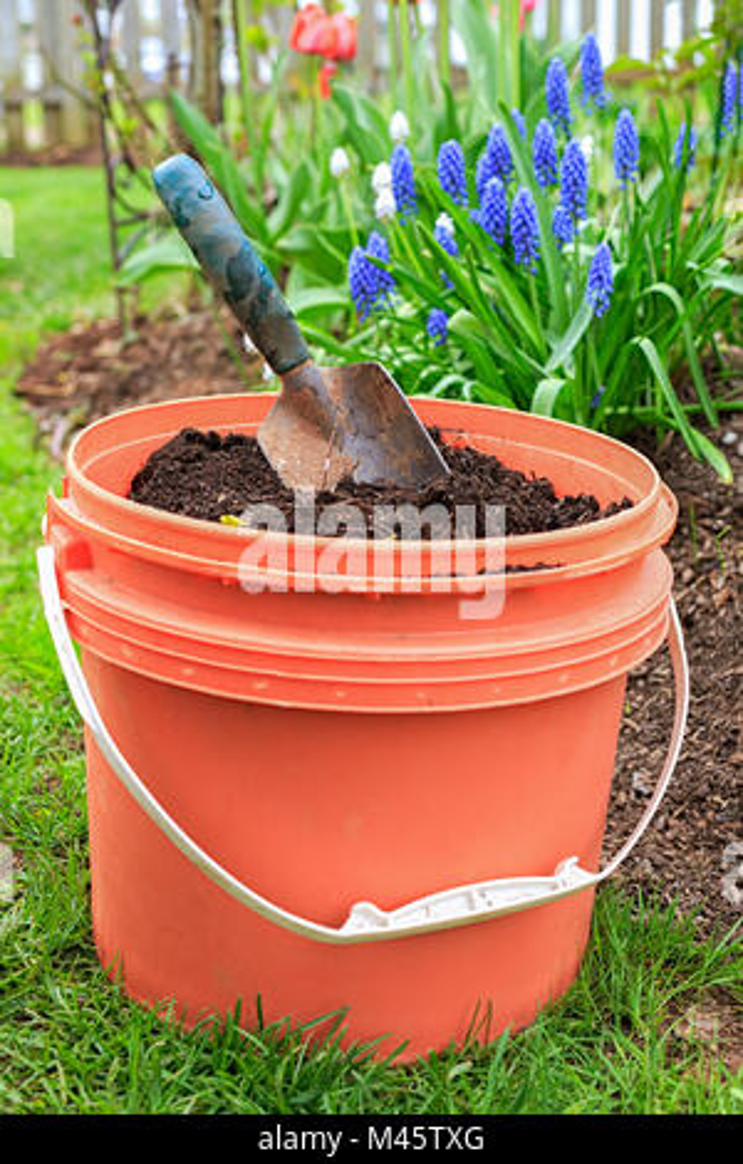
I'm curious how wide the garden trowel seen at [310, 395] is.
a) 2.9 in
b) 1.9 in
a)
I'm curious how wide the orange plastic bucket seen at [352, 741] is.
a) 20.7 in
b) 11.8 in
b)
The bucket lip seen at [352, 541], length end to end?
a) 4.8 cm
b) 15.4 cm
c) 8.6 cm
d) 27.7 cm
d)
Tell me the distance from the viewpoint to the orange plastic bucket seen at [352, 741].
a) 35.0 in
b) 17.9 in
a)
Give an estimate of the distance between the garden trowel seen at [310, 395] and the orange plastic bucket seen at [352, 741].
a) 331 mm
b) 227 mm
b)
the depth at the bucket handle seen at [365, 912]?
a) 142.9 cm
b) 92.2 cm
b)
